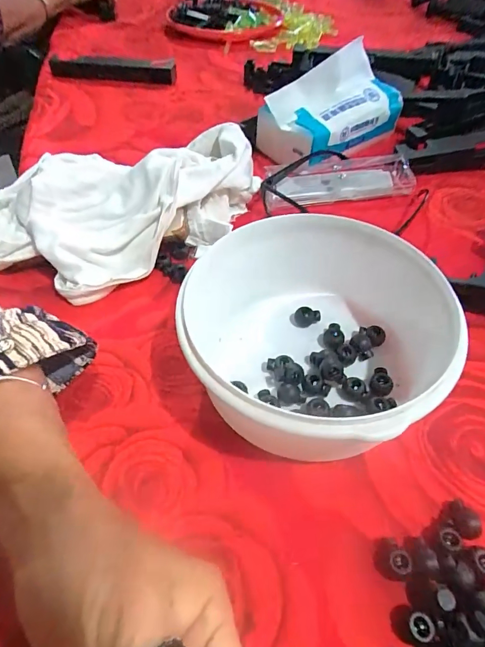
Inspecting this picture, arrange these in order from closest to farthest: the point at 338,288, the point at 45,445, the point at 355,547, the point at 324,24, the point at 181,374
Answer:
the point at 45,445 < the point at 355,547 < the point at 181,374 < the point at 338,288 < the point at 324,24

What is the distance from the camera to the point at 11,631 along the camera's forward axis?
19.5 centimetres

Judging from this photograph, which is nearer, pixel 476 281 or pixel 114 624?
pixel 114 624

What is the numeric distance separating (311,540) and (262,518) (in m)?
0.030

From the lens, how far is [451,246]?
0.392m

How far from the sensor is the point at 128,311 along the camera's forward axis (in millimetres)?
330

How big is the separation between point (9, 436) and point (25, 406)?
0.019 m

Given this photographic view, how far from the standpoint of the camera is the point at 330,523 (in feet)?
0.752

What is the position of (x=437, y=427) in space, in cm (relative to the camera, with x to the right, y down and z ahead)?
(12.8, 6.9, 26.2)

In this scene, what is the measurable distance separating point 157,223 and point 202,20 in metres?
0.683

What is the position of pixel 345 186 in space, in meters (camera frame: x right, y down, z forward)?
(0.110, -0.146, 0.424)

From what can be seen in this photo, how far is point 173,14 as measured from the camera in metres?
0.812

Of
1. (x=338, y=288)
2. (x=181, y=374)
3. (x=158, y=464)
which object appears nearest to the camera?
(x=158, y=464)

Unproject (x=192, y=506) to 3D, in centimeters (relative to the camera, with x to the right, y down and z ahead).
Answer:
(-2.9, 10.8, 23.7)

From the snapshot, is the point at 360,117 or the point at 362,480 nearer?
the point at 362,480

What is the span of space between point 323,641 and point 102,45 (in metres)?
1.035

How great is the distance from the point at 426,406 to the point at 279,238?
159mm

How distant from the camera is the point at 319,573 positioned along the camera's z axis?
21.5 cm

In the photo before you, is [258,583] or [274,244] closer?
[258,583]

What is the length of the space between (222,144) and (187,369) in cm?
25.0

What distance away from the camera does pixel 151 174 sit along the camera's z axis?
1.195ft

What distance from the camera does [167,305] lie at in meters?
0.335

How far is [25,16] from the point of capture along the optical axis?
30.62 inches
